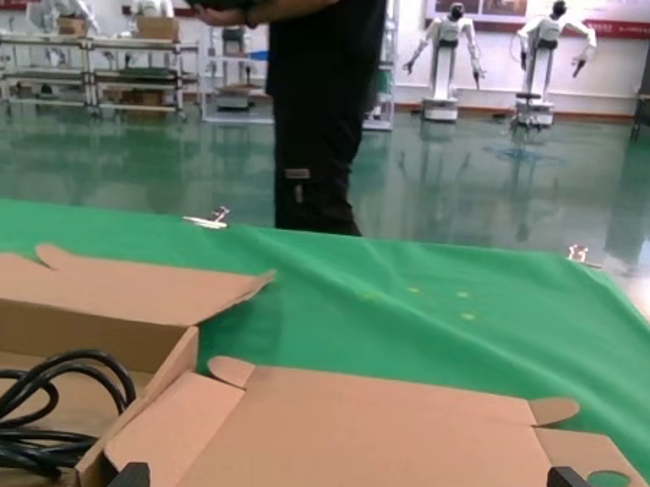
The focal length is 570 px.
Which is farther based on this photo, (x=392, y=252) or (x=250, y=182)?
(x=250, y=182)

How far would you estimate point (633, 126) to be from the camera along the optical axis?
19.881ft

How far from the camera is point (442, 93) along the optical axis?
5.894 metres

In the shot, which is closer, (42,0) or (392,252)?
(392,252)

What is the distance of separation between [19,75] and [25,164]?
248.1cm

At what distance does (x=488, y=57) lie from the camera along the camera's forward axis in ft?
19.683

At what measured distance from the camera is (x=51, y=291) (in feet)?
1.844

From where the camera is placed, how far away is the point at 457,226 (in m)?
3.180

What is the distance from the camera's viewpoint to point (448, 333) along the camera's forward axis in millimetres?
591

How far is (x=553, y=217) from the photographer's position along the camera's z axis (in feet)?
11.246

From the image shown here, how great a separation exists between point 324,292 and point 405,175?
3.527 meters

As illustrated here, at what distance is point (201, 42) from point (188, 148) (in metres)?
1.624

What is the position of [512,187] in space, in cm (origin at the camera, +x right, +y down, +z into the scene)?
(132.8, -40.0, 400.4)

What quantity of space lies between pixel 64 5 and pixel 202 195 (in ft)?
11.905

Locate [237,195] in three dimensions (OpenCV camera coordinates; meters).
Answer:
(-0.536, -0.293, 3.495)

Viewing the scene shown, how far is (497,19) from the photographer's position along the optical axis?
19.254 ft

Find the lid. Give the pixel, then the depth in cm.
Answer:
(357, 454), 38.5 cm

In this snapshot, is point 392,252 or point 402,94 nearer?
point 392,252
